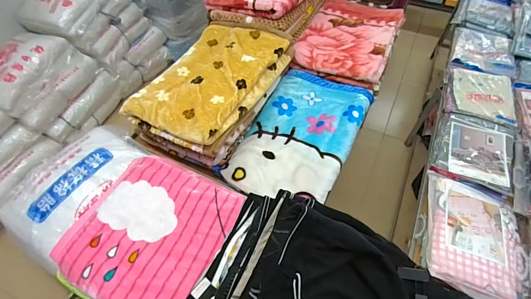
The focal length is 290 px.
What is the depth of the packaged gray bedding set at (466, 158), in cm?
115.9
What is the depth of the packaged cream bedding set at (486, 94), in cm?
132.0
